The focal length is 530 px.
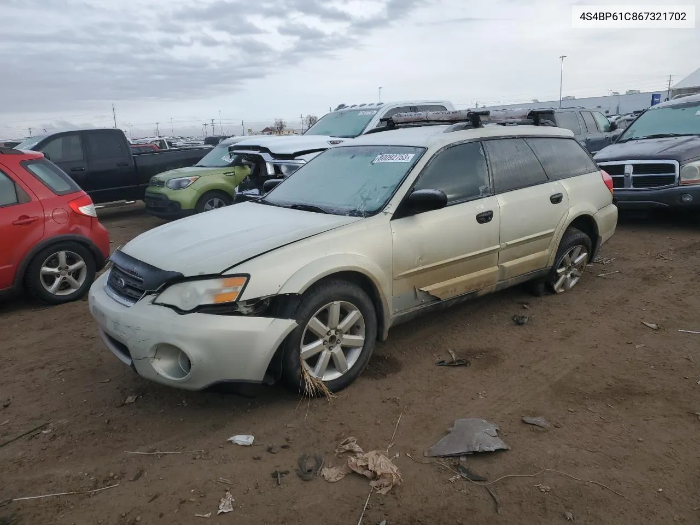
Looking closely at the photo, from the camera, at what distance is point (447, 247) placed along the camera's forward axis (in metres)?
4.03

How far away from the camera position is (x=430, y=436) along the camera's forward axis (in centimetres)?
307

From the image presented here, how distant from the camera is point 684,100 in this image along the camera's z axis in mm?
9102

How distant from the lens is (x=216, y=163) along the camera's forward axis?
10469mm

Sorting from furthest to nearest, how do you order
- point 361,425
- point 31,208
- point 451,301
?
point 31,208
point 451,301
point 361,425

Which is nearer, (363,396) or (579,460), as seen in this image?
(579,460)

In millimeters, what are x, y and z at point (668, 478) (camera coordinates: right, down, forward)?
(1603, 1086, 2656)

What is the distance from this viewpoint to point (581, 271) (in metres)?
5.55

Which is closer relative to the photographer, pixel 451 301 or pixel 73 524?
pixel 73 524

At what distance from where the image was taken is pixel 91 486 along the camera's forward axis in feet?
9.00

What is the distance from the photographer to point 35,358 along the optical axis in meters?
4.37

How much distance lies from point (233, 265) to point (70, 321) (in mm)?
2946

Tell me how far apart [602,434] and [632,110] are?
2096 inches

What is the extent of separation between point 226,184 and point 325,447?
7620mm

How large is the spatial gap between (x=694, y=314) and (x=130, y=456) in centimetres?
472

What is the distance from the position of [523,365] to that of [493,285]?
2.68ft

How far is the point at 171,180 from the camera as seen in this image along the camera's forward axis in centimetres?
946

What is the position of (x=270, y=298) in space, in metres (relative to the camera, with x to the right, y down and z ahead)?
(-0.47, 0.22, 3.16)

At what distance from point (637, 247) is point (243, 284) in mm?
6127

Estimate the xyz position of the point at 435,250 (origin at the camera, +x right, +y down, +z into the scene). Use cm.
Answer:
(64, -9, 396)

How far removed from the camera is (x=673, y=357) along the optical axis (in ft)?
13.0

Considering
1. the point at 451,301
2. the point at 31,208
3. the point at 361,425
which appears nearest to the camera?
the point at 361,425

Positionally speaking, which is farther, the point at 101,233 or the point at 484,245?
the point at 101,233
